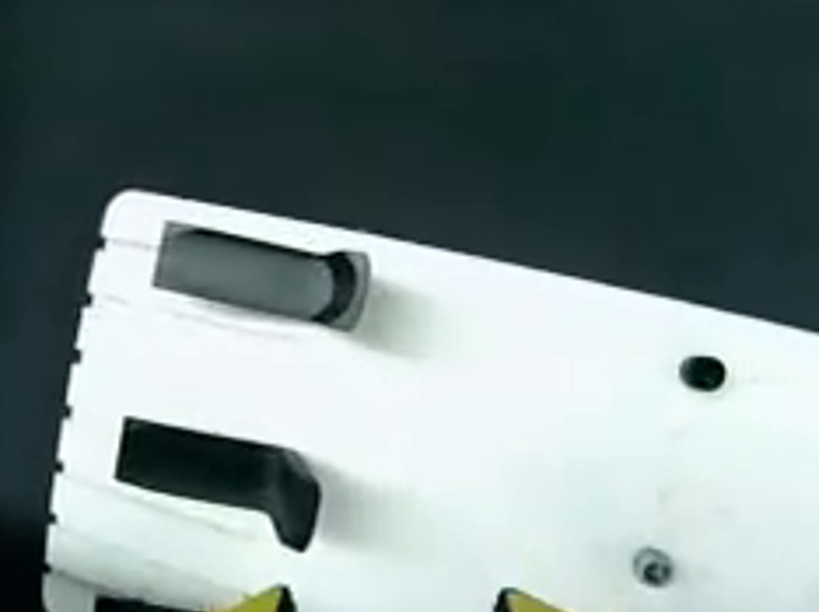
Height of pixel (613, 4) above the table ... 0 mm
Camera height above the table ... 230 mm
